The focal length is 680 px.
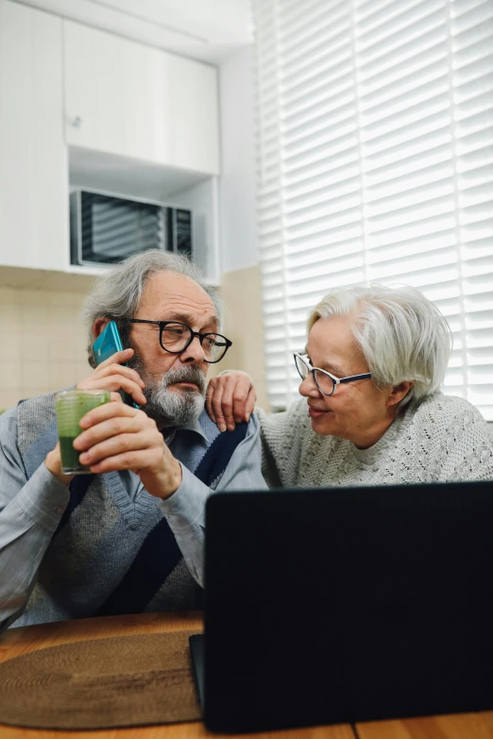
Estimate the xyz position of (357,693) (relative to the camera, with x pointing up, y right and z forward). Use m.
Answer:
(-0.34, 0.12, 0.71)

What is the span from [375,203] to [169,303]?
109 cm

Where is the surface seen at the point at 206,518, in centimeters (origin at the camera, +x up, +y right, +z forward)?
(-14, -4, 65)

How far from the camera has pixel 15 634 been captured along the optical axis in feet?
3.45

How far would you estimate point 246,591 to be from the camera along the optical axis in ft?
2.19

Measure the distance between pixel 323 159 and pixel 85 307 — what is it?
1279 mm

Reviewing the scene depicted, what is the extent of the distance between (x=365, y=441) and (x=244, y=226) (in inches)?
67.9

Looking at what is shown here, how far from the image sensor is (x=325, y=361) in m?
1.43

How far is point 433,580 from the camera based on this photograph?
706 mm

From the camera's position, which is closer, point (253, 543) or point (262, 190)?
point (253, 543)

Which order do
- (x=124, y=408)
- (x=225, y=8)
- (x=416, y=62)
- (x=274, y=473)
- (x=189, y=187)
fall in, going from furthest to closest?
(x=189, y=187)
(x=225, y=8)
(x=416, y=62)
(x=274, y=473)
(x=124, y=408)

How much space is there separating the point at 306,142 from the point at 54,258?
105 centimetres

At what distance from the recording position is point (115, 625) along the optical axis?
105cm

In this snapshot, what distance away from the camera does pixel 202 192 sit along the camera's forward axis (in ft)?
10.4

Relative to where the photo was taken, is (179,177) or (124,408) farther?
(179,177)

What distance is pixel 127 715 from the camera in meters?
0.72

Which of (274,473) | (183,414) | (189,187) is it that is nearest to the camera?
(183,414)

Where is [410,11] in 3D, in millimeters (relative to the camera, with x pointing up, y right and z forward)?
(1133, 518, 2141)

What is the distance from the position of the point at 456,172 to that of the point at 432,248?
231 mm

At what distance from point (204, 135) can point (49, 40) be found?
2.48ft

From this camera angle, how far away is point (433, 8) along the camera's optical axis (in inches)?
81.4

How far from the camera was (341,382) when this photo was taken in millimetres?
1404

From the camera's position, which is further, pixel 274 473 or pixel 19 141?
pixel 19 141
